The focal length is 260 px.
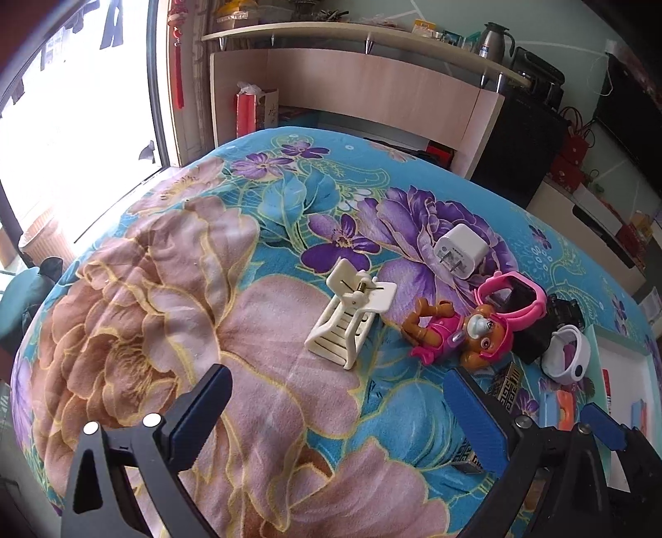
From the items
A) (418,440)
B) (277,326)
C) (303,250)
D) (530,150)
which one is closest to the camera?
(418,440)

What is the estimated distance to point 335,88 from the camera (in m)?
1.070

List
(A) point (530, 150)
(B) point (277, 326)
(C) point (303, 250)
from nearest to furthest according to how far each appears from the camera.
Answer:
(B) point (277, 326) → (C) point (303, 250) → (A) point (530, 150)

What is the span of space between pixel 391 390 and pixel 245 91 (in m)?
1.349

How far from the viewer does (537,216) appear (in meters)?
1.012

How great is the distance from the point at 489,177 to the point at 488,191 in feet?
3.054

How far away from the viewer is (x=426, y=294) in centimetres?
19.1

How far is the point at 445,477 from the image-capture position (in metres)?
0.110

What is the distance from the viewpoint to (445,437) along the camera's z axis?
12.6 centimetres

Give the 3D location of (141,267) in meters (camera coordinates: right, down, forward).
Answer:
(-0.148, -0.019, 0.152)

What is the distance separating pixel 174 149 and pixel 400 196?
1.362 metres

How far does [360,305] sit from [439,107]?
136.8 cm

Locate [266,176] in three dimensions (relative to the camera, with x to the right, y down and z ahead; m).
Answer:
(-0.077, -0.129, 0.255)

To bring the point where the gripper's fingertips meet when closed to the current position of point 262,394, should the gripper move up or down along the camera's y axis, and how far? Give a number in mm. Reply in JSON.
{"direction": "down", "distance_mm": 22}

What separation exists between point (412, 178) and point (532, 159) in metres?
1.081

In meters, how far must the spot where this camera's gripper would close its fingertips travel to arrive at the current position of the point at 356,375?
0.024

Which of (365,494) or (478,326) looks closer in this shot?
(365,494)

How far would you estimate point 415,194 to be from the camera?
28.3 cm

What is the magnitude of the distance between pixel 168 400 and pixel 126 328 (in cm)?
5.8

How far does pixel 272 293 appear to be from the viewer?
0.168 meters

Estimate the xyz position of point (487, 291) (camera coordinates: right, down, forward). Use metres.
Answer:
(0.132, -0.001, 0.193)

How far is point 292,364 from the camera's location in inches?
5.59

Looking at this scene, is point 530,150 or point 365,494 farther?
point 530,150

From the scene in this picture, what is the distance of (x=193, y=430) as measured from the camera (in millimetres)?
68

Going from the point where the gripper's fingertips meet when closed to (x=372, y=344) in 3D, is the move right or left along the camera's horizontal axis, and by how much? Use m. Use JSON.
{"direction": "right", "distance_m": 0.023}

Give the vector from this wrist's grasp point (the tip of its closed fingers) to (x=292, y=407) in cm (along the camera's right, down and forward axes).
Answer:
(-2.4, 2.8, -0.3)
